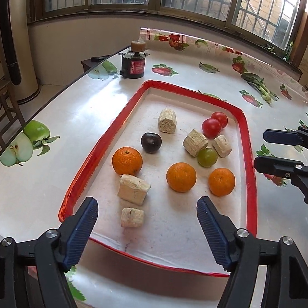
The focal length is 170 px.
- What's the dark plum at pixel <151, 143>'s width? Reply in plain English.
- The real width of the dark plum at pixel <151, 143> is roughly 0.028 m.
- closer to camera: the red-rimmed white tray at pixel <245, 128> or the green fruit at pixel <207, 157>? Reply in plain English.
- In the comparison between the red-rimmed white tray at pixel <245, 128> and the green fruit at pixel <207, 157>, the closer to the camera is the green fruit.
